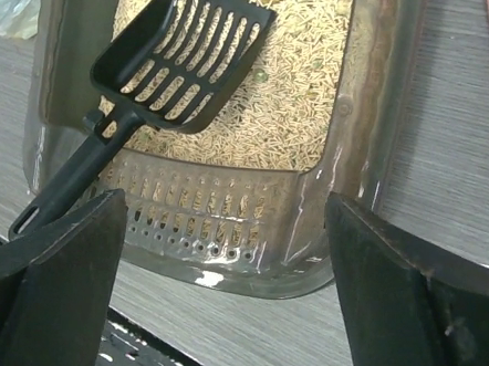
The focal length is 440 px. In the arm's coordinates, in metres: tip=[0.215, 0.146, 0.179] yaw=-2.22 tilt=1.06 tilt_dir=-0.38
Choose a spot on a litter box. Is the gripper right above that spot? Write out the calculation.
Litter box: pixel (228, 229)
Where the gripper would land: (293, 202)
Error right in the picture ≈ -0.041 m
Error up in the picture ≈ -0.015 m
Picture right, in the arm's axes = (cos(yaw), sin(yaw)) = (cos(-2.22), sin(-2.22)) = (-0.605, -0.797)
Picture up, in the arm's axes = (-sin(yaw), cos(yaw)) = (0.797, -0.605)
Move = error right · picture right + error up · picture up = -0.041 · (-0.605, -0.797) + (-0.015) · (0.797, -0.605) = (0.013, 0.042) m
Target = tip + move = (0.215, 0.146) + (0.013, 0.042) = (0.228, 0.188) m
Length of the move = √(0.013² + 0.042²) = 0.044 m
Lined up (within 0.02 m)? 0.044 ≥ 0.02, so no
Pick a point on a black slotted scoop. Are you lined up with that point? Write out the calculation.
Black slotted scoop: pixel (178, 61)
Where the gripper would land: (293, 202)
Error right in the picture ≈ -0.108 m
Error up in the picture ≈ 0.108 m
Picture right, in the arm's axes = (cos(yaw), sin(yaw)) = (cos(-2.22), sin(-2.22)) = (-0.605, -0.797)
Picture up, in the arm's axes = (-sin(yaw), cos(yaw)) = (0.797, -0.605)
Move = error right · picture right + error up · picture up = -0.108 · (-0.605, -0.797) + 0.108 · (0.797, -0.605) = (0.151, 0.021) m
Target = tip + move = (0.215, 0.146) + (0.151, 0.021) = (0.366, 0.167) m
Length of the move = √(0.151² + 0.021²) = 0.152 m
Lined up (within 0.02 m)? 0.152 ≥ 0.02, so no
